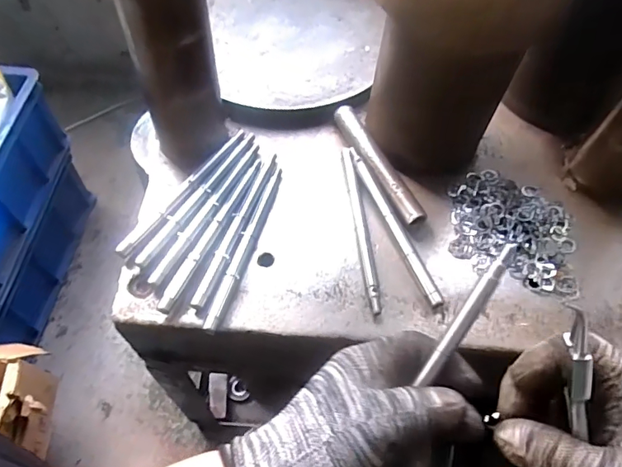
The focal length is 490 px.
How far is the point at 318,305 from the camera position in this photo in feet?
1.301

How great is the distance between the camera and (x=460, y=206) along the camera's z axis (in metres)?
0.449

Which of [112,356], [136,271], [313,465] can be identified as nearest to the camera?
[313,465]

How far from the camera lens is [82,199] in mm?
902

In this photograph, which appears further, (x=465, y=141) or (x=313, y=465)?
(x=465, y=141)

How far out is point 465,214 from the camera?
442 mm

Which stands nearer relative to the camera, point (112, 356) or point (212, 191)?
point (212, 191)

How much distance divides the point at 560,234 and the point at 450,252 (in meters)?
0.104

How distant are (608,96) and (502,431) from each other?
0.336 meters

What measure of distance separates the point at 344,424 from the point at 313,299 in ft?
0.487

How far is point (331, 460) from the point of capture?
25.4cm

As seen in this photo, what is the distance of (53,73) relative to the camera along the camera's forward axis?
3.548 feet

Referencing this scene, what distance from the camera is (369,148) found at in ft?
1.512

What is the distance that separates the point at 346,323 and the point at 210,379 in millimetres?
441

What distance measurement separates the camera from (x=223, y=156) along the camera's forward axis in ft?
1.508

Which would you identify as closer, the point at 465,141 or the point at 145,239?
the point at 145,239

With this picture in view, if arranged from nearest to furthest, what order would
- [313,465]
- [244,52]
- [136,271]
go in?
[313,465], [136,271], [244,52]

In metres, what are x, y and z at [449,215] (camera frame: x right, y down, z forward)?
(0.125, -0.016, 0.444)

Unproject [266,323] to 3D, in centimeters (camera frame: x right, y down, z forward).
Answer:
(-3.5, 7.0, 38.6)

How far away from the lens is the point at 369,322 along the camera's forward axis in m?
0.391

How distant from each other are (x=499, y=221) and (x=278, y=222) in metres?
0.194

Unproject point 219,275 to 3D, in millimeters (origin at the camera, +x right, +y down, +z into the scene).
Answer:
(-73, 34, 396)

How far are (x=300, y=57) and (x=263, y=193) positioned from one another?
0.175 meters
